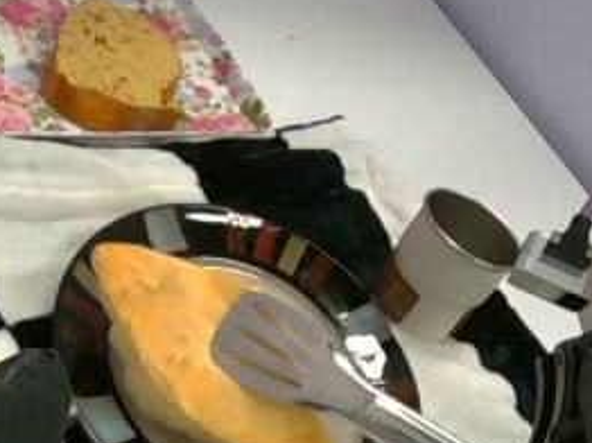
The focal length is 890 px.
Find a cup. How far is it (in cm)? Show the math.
Location: (455, 252)
Edges: (407, 331), (484, 208)
Size in the image = √((484 - 407)² + (331 - 208)²) = 145 px
True size ≈ 10.0 cm
Distance = focal length · true size / size in the image = 890 · 10.0 / 145 = 61.4 cm
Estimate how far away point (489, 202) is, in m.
0.804
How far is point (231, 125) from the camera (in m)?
0.668
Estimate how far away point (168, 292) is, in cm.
43.6
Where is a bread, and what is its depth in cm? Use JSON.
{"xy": [114, 66], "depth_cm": 59.9}
